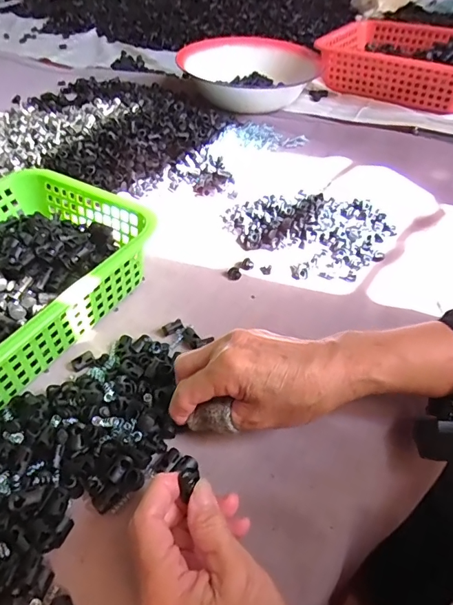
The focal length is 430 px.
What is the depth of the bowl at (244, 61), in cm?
78.4
